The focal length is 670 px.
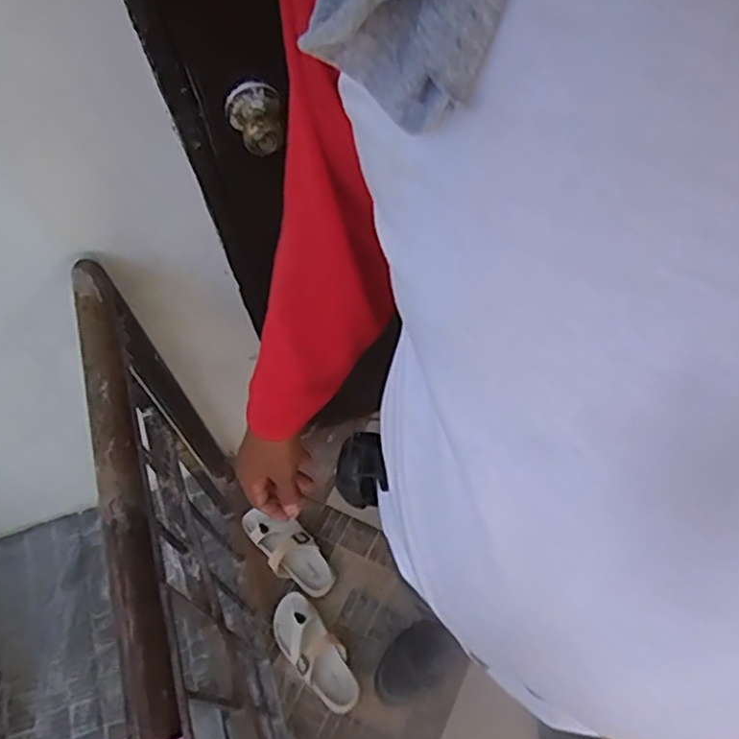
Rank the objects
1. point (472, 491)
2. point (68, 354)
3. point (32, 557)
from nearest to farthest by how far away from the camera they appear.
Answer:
point (472, 491), point (68, 354), point (32, 557)

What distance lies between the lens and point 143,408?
1007 millimetres

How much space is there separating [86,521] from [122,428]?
2.947ft

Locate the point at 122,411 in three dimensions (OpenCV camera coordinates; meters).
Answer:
(-0.291, 0.049, 0.791)

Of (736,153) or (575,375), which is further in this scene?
(575,375)

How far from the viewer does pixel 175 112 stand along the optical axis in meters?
0.78

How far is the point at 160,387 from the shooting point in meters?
1.28

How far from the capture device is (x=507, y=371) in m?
0.25

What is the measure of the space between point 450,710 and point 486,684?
0.10 meters

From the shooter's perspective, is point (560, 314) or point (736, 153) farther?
point (560, 314)

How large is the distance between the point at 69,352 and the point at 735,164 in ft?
3.95

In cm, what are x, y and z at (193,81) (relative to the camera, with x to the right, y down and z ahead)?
(-20.5, -33.5, 77.6)

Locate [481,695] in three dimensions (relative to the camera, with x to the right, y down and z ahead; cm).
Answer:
(22.5, 65.6, 136.9)

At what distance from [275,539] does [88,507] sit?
46.4 centimetres

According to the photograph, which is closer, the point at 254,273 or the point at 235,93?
the point at 235,93

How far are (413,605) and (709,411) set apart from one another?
134.1cm

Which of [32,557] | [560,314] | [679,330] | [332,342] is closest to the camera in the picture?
[679,330]

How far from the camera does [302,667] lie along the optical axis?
1346 millimetres

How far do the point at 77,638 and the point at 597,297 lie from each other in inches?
58.09

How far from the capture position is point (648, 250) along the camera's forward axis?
19.4cm

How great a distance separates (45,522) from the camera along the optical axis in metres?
1.51

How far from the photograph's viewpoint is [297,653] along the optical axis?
1.35 metres

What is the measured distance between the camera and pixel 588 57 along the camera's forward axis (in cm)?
18.1
